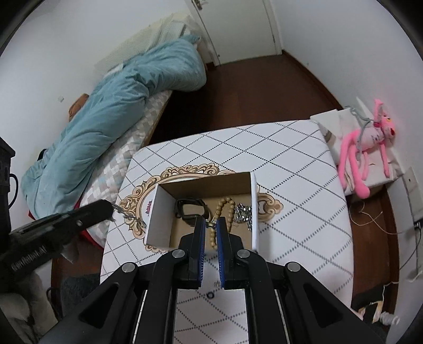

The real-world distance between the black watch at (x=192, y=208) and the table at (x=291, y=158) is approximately 23 cm.
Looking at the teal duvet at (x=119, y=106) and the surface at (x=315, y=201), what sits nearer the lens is the surface at (x=315, y=201).
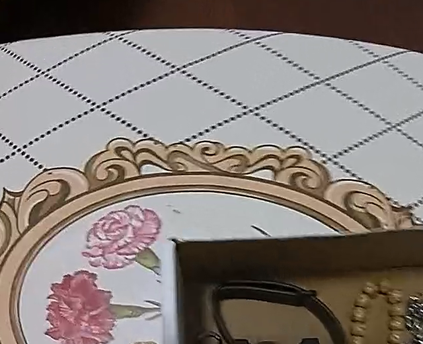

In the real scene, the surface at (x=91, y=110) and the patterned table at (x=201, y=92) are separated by 8 cm, point to point.
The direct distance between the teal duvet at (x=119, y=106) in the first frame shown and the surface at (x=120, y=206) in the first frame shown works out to 36 cm.
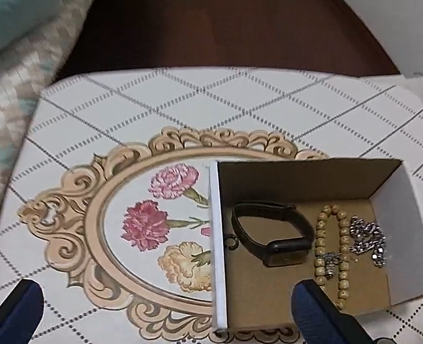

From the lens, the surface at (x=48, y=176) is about 29 cm away.
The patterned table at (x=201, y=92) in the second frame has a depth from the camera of 28 cm.
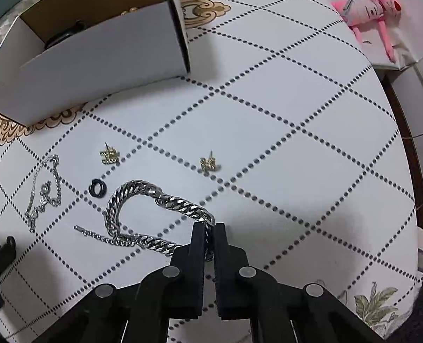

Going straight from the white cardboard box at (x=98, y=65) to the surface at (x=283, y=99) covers 13 cm.
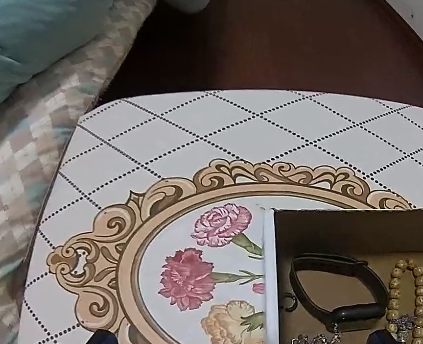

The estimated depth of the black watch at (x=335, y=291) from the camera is 19 cm.
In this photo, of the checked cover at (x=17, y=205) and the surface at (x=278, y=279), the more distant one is the checked cover at (x=17, y=205).
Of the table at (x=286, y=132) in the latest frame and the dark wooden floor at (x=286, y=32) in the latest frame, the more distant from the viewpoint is the dark wooden floor.
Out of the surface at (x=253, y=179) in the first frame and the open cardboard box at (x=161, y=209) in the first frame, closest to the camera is the surface at (x=253, y=179) in the first frame.
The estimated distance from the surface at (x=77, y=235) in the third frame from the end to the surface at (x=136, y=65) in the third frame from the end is 91 cm.
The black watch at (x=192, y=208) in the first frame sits 33 cm from the camera.
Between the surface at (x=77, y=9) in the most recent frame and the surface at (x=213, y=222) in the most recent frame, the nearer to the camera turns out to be the surface at (x=213, y=222) in the most recent frame.
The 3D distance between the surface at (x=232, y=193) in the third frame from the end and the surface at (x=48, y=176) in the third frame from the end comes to 19 cm.
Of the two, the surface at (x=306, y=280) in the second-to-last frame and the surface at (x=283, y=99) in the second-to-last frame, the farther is the surface at (x=283, y=99) in the second-to-last frame.
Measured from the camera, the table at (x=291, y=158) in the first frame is 31 cm away.
